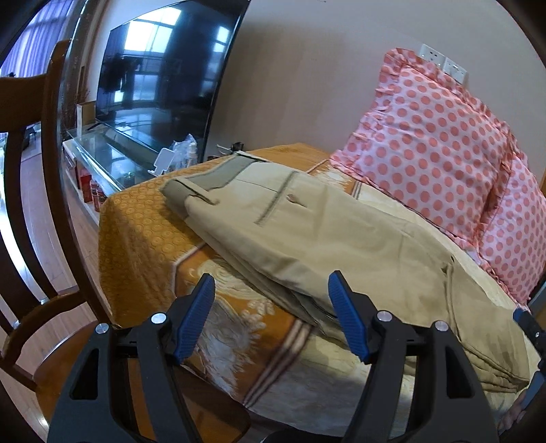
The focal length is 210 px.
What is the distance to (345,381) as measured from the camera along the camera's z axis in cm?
10.5

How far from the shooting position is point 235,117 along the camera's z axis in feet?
2.435

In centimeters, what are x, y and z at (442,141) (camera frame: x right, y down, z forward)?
(44.1, -20.7, 38.0)

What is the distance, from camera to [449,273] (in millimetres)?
237

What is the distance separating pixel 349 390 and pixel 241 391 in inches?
4.07

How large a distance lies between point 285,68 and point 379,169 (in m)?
0.469

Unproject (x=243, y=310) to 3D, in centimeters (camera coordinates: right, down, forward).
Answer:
(-1.9, 5.9, 13.0)

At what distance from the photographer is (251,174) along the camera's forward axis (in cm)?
24.7

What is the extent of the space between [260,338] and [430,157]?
1.799 ft

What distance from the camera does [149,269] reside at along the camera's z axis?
16.3cm

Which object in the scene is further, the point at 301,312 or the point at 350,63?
the point at 350,63

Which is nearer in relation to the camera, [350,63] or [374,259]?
[374,259]

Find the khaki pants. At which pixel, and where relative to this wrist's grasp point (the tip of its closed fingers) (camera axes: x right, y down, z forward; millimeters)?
(307, 238), offset (32, -20, 58)

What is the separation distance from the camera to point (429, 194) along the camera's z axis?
0.417 metres

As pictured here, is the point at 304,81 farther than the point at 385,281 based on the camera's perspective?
Yes

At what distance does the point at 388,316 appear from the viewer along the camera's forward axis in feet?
0.222

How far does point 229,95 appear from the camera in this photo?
2.341 feet

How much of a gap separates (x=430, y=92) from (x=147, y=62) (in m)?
1.151
